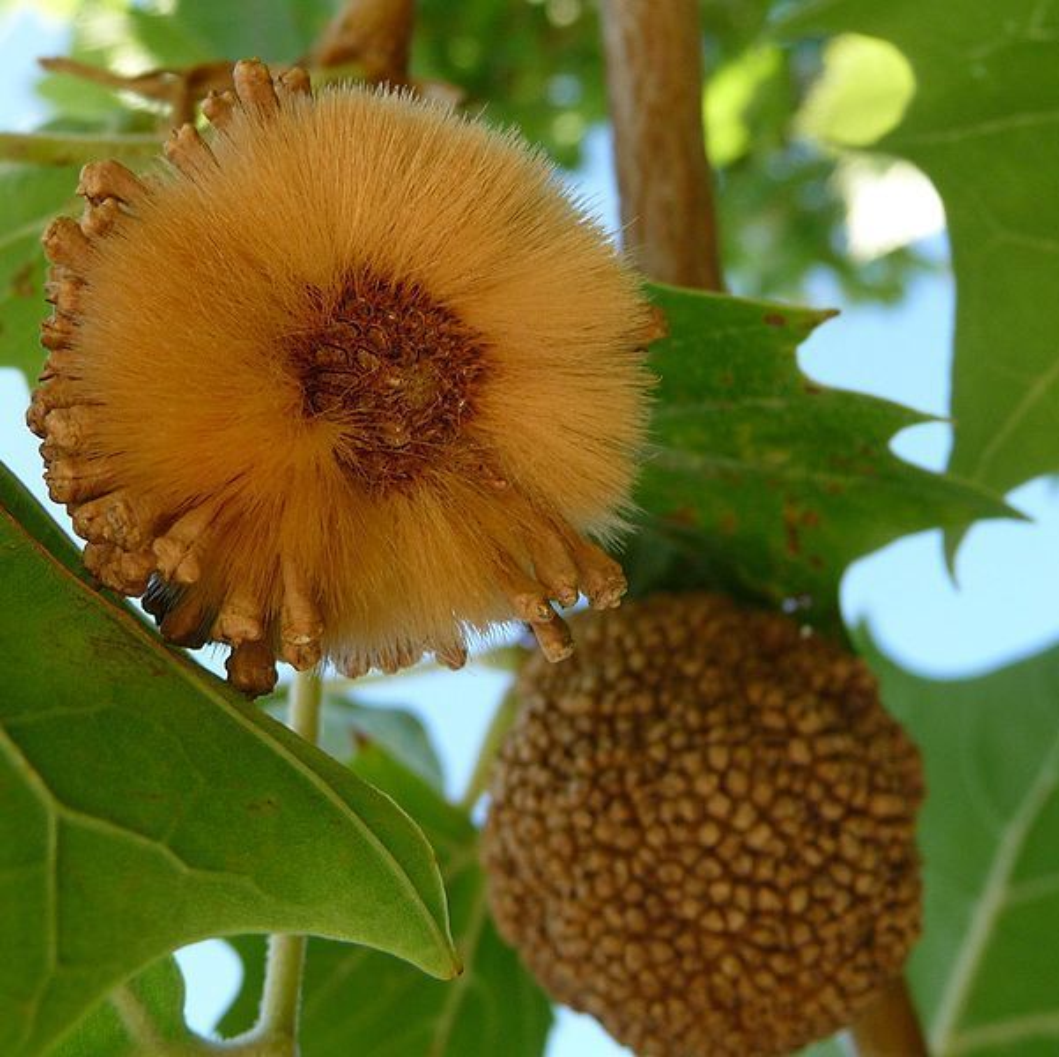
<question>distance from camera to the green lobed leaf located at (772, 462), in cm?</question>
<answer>14.1 centimeters</answer>
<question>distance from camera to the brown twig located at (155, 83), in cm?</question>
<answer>13.5 centimeters</answer>
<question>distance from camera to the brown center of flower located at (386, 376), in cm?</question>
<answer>10.8 centimeters</answer>
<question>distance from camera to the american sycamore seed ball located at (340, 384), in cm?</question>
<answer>10.9 centimeters</answer>
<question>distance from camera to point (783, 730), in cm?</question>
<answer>13.7 centimeters</answer>
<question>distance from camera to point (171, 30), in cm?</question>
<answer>21.1 centimeters</answer>
